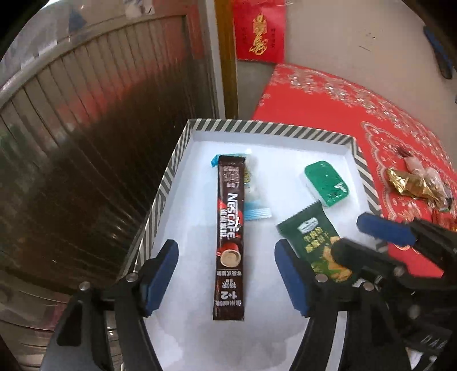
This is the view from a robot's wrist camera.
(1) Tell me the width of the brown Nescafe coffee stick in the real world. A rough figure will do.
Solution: 2 centimeters
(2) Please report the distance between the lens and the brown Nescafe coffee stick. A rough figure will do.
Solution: 13 centimeters
